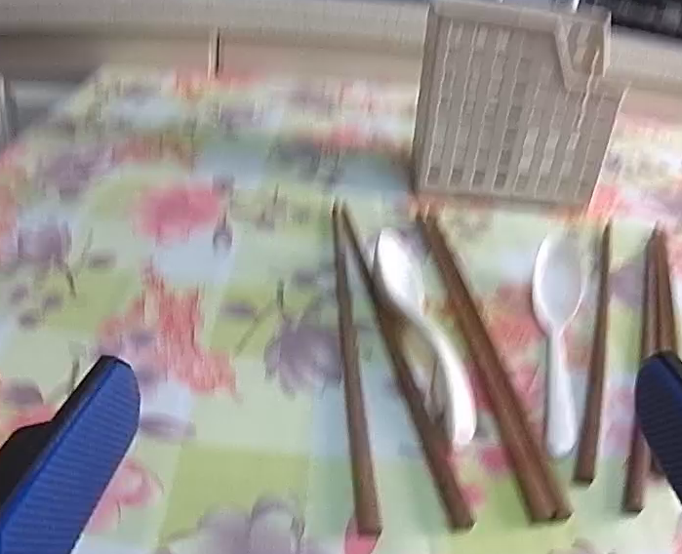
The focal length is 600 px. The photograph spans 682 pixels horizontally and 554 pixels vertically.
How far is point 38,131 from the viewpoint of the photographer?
0.510 meters

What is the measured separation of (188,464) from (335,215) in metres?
0.225

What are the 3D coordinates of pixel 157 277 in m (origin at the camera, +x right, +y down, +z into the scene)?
(-0.110, 0.002, 0.351)

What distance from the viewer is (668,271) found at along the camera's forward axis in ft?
1.275

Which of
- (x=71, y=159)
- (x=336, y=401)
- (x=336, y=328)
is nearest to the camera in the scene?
(x=336, y=401)

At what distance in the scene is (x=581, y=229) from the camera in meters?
0.436

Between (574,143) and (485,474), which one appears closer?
(485,474)

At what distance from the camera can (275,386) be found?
0.954 ft

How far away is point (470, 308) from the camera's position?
341mm

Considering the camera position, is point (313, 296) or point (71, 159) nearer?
point (313, 296)

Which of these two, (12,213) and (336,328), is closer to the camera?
(336,328)

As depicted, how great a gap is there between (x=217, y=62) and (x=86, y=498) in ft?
2.106

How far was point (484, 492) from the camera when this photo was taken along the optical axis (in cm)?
24.7

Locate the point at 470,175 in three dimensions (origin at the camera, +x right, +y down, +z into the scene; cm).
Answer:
(9.6, -7.5, 43.6)

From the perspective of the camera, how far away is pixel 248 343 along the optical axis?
1.028ft

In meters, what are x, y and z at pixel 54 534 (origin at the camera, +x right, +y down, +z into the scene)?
(-0.045, 0.042, 0.081)

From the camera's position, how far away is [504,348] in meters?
0.321

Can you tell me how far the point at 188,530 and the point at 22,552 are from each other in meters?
0.163

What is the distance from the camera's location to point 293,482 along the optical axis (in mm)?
246

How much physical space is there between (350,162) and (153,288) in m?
0.221

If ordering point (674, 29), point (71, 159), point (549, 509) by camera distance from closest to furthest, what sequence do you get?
1. point (549, 509)
2. point (71, 159)
3. point (674, 29)

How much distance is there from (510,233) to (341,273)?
0.449 feet

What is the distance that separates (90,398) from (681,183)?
0.580 metres
